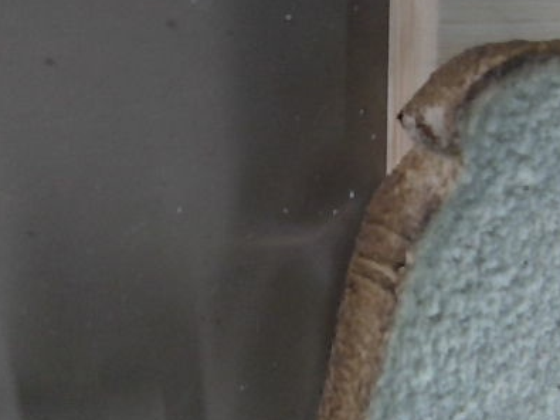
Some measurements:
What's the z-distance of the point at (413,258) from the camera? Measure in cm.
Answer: ~13.8 centimetres
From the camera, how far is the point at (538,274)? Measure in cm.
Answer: ~15.5 centimetres
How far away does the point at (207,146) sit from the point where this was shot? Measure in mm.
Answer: ~142 millimetres
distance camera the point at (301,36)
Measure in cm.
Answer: ~14.5 centimetres
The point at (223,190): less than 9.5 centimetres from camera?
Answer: Nope
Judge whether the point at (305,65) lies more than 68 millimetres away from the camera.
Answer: Yep
